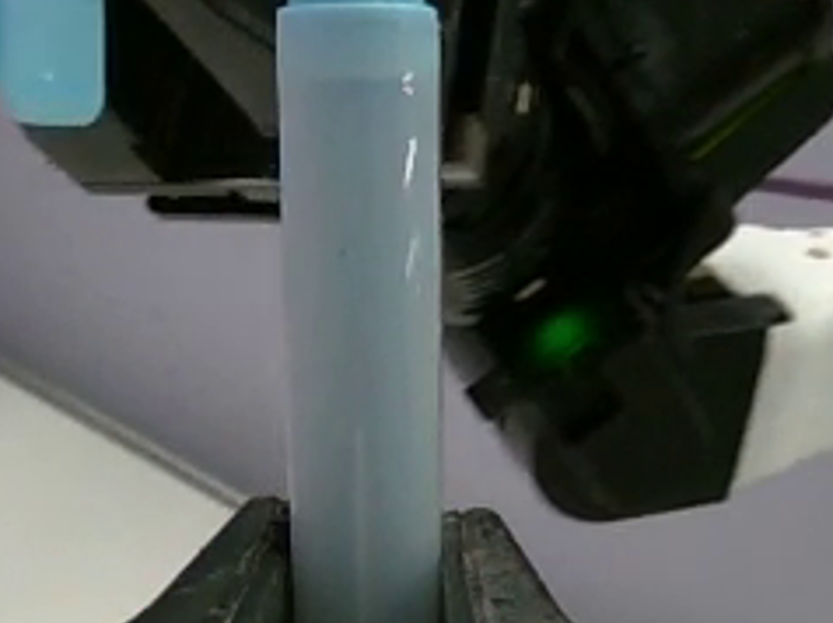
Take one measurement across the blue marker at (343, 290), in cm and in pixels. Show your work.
Real size ≈ 1.3 cm
Edge pixels: (283, 291), (437, 289)
Size in pixels = √((437 − 283)² + (291 − 289)²) = 154 px
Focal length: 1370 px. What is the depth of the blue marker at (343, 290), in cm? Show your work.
Depth = focal length × real size ÷ size in pixels = 1370 × 1.3 ÷ 154 = 11.6 cm
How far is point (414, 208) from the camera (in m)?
0.118
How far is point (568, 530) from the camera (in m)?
0.906
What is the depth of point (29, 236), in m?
0.995
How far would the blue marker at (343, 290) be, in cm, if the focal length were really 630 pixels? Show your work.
Depth = focal length × real size ÷ size in pixels = 630 × 1.3 ÷ 154 = 5.3 cm
